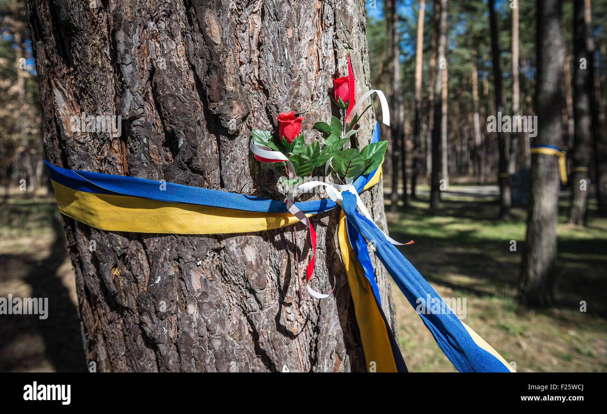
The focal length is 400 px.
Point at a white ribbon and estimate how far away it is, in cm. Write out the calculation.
Pixel: (327, 185)
Edges: (307, 288), (372, 89)
Span in pixels = √((372 − 307)² + (288 − 89)²) = 209 px
Real span ≈ 20.5 cm
Distance from the camera = focal length × real span / span in pixels = 400 × 20.5 / 209 = 39.2 cm
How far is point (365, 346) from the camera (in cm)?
44.3
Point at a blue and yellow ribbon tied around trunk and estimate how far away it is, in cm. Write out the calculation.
Pixel: (263, 216)
Edges: (45, 161), (511, 369)
Span in pixels = √((511 − 45)² + (369 − 161)²) = 510 px
Real span ≈ 51.2 cm
Distance from the camera = focal length × real span / span in pixels = 400 × 51.2 / 510 = 40.2 cm
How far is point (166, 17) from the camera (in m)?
0.372
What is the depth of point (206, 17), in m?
0.369
